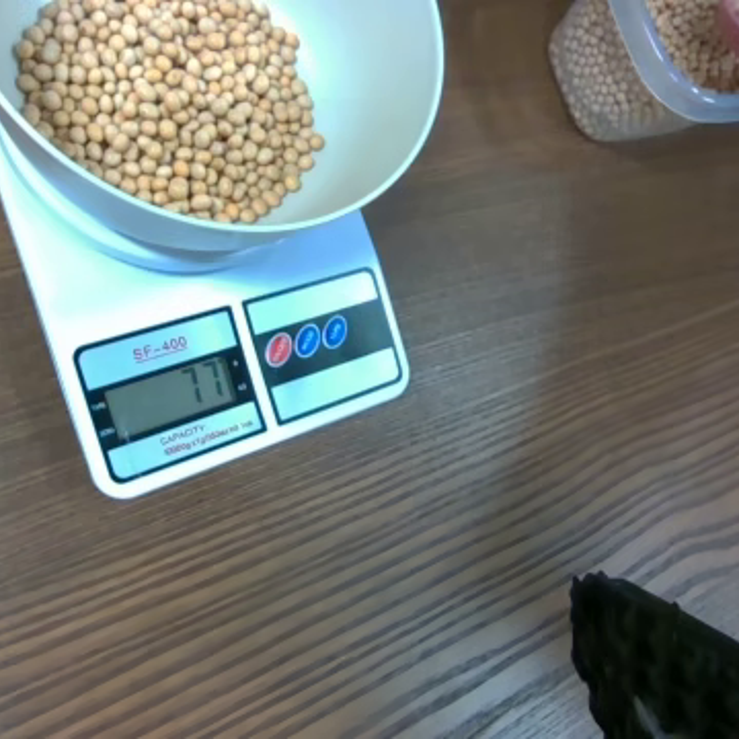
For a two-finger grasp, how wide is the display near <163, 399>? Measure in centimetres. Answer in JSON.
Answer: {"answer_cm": 2.1}
